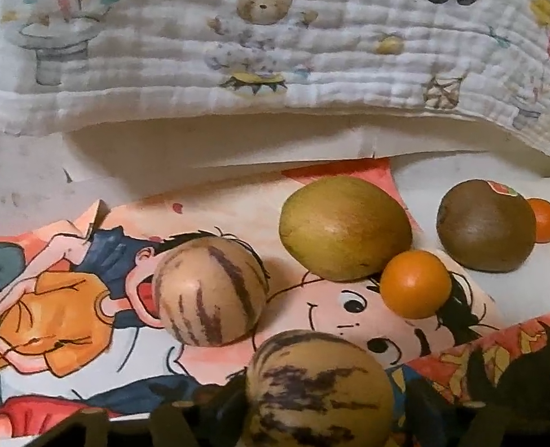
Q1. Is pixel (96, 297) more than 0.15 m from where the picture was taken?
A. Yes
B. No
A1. A

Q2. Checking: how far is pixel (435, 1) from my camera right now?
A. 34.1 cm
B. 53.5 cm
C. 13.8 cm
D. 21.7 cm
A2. D

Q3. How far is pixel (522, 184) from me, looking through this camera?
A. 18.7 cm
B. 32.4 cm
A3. B

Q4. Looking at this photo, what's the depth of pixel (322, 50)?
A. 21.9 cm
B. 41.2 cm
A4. A

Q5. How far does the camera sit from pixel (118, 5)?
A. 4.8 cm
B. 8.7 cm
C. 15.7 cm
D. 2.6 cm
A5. C

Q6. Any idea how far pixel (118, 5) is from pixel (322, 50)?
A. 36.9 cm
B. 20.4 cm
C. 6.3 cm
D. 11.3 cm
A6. D

